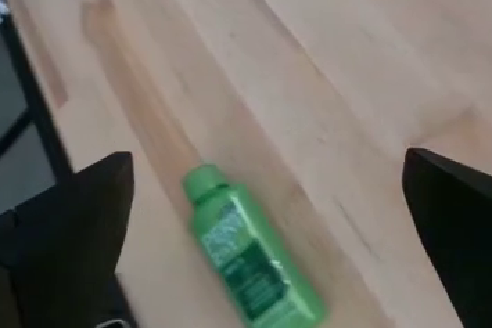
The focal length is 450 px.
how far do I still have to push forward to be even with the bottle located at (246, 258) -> Approximately 8.2 cm
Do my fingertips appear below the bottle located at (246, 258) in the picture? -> No
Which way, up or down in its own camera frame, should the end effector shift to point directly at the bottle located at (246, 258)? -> Down
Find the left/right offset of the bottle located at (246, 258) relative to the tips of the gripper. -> Left by 0.6 cm
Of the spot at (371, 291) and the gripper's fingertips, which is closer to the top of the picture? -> The gripper's fingertips
